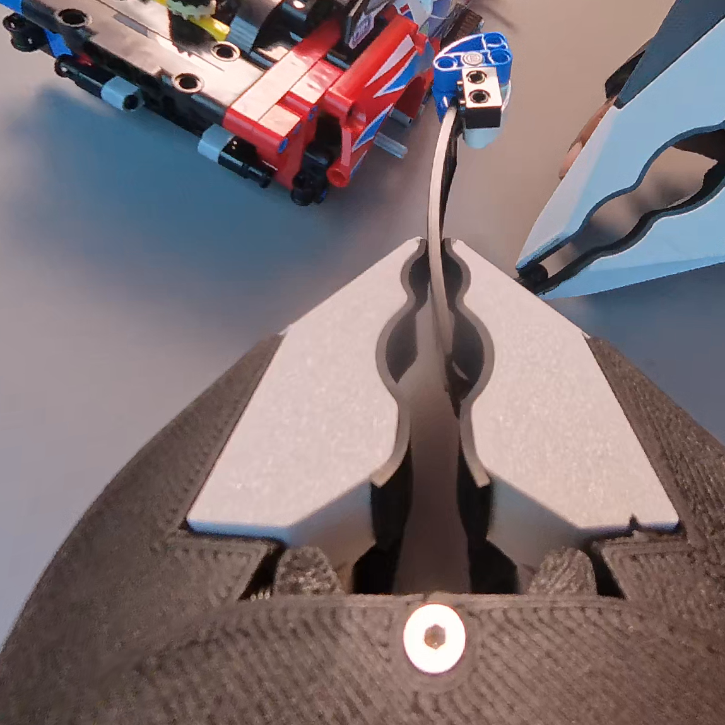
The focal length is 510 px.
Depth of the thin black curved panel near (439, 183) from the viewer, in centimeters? 12.8
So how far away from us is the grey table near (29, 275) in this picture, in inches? 6.2
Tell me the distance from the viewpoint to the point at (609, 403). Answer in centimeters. 7.9
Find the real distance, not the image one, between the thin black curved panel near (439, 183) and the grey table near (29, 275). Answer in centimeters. 11.8
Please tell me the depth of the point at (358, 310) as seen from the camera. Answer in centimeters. 10.3
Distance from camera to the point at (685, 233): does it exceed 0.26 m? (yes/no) No.
